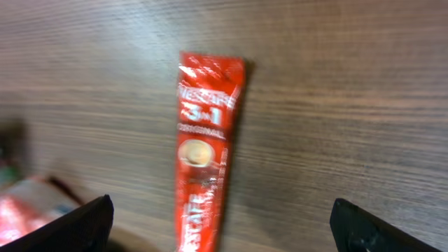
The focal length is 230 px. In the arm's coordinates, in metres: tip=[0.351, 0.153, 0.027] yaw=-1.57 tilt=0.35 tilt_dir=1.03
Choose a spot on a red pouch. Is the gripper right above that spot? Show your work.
Red pouch: pixel (212, 74)
Spot straight below the gripper: (242, 169)
Offset right in the picture ≈ -0.015 m
Offset up in the picture ≈ 0.053 m
Picture right, in the arm's axes = (cos(yaw), sin(yaw)) = (cos(-1.57), sin(-1.57)) = (0.001, -1.000)
Picture up, in the arm's axes = (-sin(yaw), cos(yaw)) = (1.000, 0.001)
Move = offset right × picture right + offset up × picture up = -0.015 × (0.001, -1.000) + 0.053 × (1.000, 0.001) = (0.053, 0.015) m
Goal = tip + move = (0.351, 0.153) + (0.053, 0.015) = (0.404, 0.168) m
Length of the move = √(0.053² + 0.015²) = 0.055 m
Lined up (within 0.02 m)? 0.055 ≥ 0.02, so no
